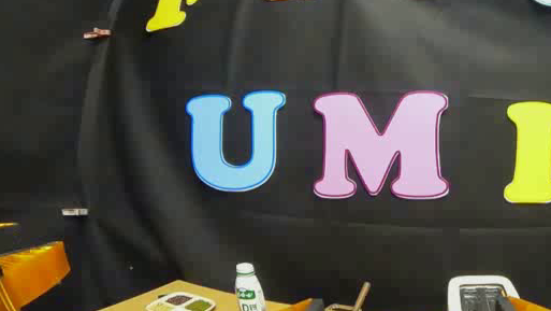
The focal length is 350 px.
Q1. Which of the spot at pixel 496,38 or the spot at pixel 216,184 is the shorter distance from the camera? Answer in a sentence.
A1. The closer one is the spot at pixel 496,38.

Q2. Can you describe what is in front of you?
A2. I see a dark cloth backdrop decorated with large, colourful cut-out letters. Below it, along the bottom of the view, is part of a tan table with a divided white dish and a white bottle with a green label. There are also orange parts near the bottom edge and a white-rimmed object at the lower right.

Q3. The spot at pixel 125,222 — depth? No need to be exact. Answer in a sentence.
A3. It's 119 cm away.

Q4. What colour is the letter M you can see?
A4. The letter M is pinkish purple with a darker magenta outline.

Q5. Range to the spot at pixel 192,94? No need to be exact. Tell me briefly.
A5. Around 108 cm.

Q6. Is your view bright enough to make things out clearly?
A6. Yes, the scene is lit well enough for the main shapes to stand out, though fine details look a little soft.

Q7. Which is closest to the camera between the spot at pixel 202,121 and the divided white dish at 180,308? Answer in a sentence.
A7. The divided white dish at 180,308 is nearer the lens.

